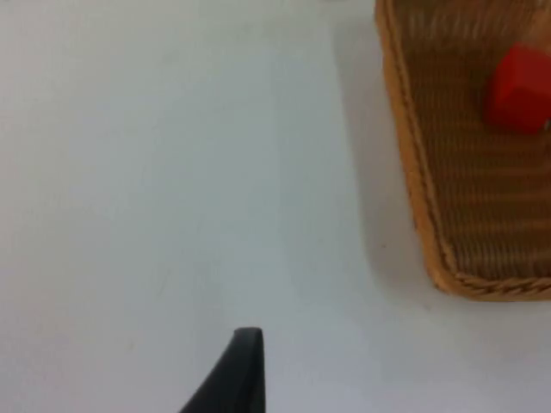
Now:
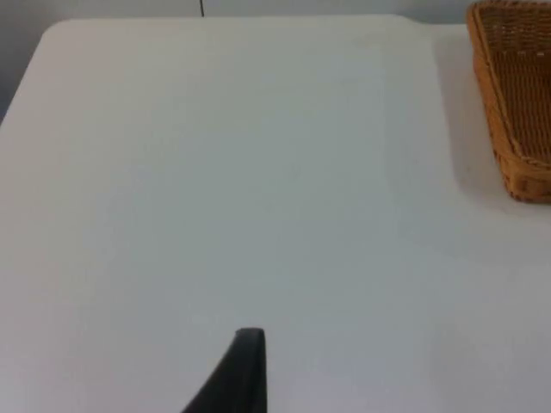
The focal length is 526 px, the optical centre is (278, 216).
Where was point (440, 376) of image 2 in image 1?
out of view
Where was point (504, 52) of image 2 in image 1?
[421, 50]
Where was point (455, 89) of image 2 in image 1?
[362, 113]
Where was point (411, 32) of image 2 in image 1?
[305, 17]
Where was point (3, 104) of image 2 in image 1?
out of view
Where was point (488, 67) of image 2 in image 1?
[405, 106]
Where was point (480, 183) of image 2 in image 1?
[399, 266]
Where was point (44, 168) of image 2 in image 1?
out of view
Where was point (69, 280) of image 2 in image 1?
out of view
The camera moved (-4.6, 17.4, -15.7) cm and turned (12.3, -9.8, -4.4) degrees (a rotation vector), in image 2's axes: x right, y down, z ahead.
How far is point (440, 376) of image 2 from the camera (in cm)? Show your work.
In image 1: out of view, so can't triangulate
Depth ~ 41.4 cm
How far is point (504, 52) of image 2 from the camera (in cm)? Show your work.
In image 1: (421, 50)
Lens distortion: small
With the camera's turn undone = (421, 50) rotated by (-12.3, 9.8, 4.4) degrees = (524, 177)
Parallax in y = 177 - 52 = 125 px
Pixels from centre = 177 - 216 = -39 px
Depth = (focal length * move down - pixels from centre * move ahead) / parallax = (526 * 17.4 - (-39) * (-15.7)) / 125 = (9152.4 - 612.3) / 125 = 8540.1 / 125 = 68.3 cm
